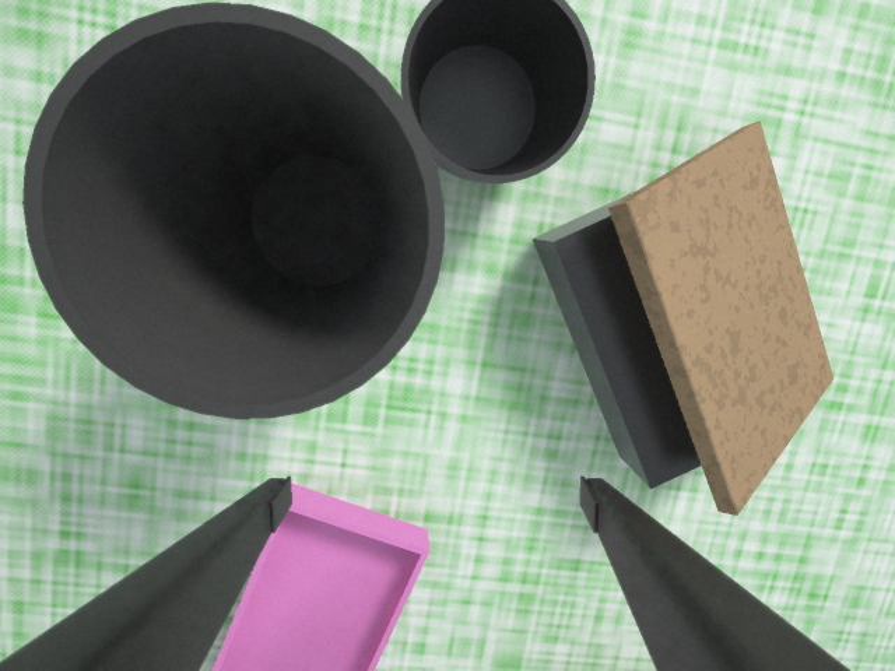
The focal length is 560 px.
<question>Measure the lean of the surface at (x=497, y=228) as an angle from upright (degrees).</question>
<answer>90</answer>
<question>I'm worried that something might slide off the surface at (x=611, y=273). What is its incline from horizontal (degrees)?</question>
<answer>0</answer>
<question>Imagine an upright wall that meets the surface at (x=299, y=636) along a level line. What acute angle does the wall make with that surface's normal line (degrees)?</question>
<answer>0</answer>
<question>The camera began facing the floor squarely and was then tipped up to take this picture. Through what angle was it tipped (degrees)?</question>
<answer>13</answer>
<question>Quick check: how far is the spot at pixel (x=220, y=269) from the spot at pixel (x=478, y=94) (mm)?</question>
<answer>107</answer>
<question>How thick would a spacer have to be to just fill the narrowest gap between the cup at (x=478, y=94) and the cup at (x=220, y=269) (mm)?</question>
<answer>12</answer>
